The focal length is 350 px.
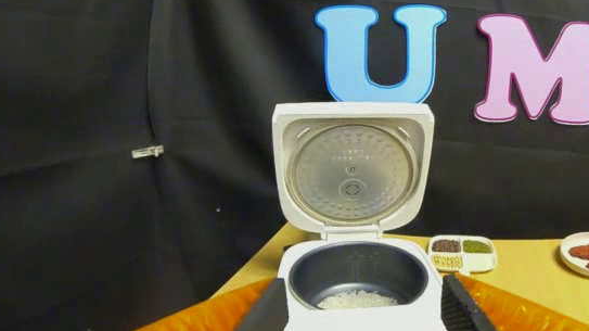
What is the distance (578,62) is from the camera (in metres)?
0.62

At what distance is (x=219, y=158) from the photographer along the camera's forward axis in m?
1.00

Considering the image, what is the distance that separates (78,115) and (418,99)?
0.86m

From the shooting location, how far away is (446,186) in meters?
0.83

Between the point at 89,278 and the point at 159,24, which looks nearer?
the point at 89,278

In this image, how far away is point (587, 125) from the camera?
2.156 feet

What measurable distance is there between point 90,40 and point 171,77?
0.28m

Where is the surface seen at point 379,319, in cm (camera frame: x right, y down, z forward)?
(8.5, 19.9, 34.7)

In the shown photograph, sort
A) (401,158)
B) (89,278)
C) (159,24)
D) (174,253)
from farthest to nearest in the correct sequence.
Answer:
(174,253) → (159,24) → (89,278) → (401,158)

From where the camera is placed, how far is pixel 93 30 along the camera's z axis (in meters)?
0.73

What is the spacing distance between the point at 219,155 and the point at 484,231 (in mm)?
782

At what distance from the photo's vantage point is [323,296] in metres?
0.55

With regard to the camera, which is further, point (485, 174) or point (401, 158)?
point (485, 174)

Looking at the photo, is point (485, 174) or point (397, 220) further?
point (485, 174)

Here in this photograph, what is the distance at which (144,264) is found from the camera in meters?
0.98

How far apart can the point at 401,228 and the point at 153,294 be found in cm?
81.6

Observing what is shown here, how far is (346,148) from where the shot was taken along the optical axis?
1.667ft

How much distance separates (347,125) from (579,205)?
763 millimetres

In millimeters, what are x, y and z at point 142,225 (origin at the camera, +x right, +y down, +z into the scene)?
(-465, 215, 977)

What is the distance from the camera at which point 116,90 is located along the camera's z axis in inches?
33.51

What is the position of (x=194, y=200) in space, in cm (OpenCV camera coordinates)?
(-31.1, 12.7, 104.6)

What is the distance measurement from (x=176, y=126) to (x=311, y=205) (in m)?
0.60

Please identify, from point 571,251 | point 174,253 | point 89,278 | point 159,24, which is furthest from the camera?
point 174,253
